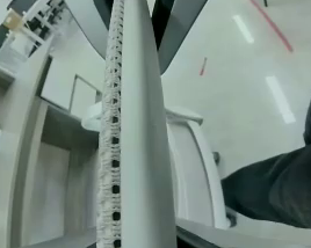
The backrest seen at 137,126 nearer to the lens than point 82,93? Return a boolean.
True

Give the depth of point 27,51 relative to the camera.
309.8 cm.

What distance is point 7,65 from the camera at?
269.1 cm.

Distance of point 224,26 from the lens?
110.4 cm.

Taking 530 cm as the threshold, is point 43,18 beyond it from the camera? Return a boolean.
False

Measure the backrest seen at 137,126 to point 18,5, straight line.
312.5 cm.

